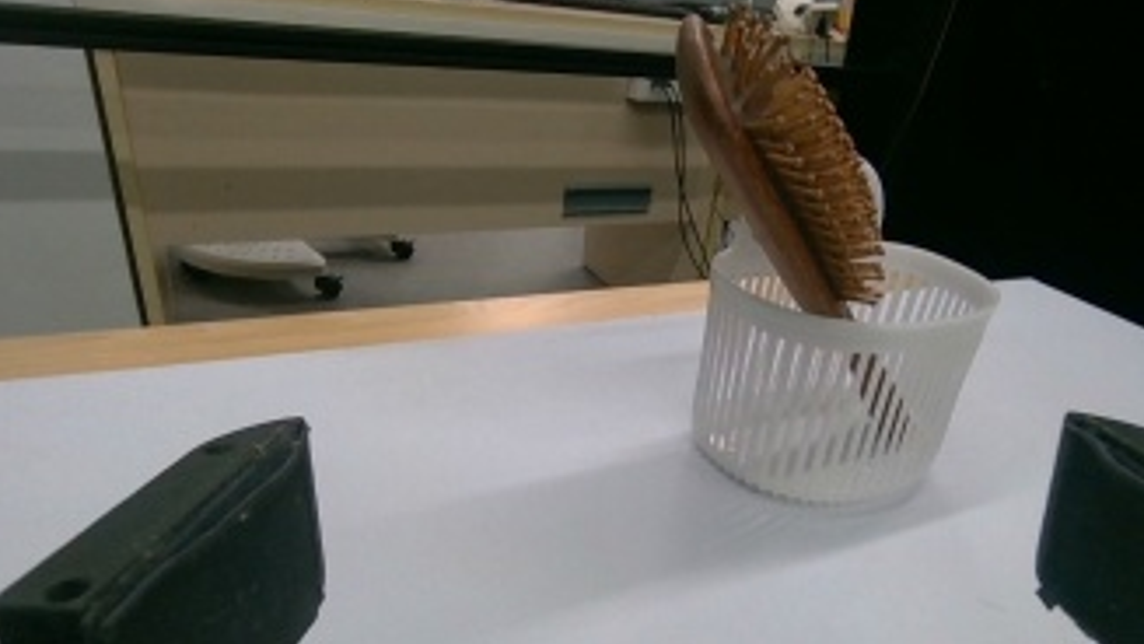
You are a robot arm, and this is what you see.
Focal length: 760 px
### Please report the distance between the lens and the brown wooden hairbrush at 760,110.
24.6 cm

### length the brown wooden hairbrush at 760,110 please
11.0 cm

